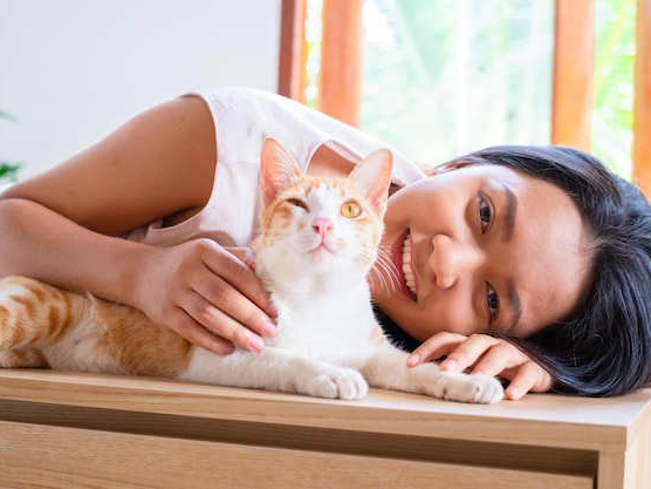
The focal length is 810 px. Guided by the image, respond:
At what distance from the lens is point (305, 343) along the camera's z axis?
2.98 ft

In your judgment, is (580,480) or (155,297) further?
(155,297)

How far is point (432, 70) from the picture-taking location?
7.58ft

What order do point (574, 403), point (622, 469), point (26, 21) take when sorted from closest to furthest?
point (622, 469) → point (574, 403) → point (26, 21)

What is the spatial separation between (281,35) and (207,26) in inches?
9.1

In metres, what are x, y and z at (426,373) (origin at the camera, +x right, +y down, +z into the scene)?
(0.11, 0.14, 0.85)

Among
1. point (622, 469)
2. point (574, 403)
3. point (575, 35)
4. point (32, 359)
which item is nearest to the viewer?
point (622, 469)

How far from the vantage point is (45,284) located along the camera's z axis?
1102 mm

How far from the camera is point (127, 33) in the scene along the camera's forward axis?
242 cm

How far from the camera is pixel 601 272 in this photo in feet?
3.49

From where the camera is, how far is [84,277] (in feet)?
3.53

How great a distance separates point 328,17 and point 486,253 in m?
1.45

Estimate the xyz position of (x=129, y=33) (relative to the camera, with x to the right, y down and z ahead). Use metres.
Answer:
(-0.59, -0.63, 2.42)

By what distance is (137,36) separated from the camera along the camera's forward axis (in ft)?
7.90

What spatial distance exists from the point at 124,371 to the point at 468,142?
1490mm

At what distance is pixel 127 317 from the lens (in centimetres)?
105

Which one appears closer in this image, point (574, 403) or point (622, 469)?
point (622, 469)

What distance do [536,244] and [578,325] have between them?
0.45 feet

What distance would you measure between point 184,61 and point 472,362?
1666 mm

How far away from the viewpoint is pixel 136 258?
103cm

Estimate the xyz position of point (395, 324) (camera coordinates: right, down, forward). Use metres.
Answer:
(0.10, 0.12, 1.18)

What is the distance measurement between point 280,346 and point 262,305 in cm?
5

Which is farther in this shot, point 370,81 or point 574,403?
point 370,81
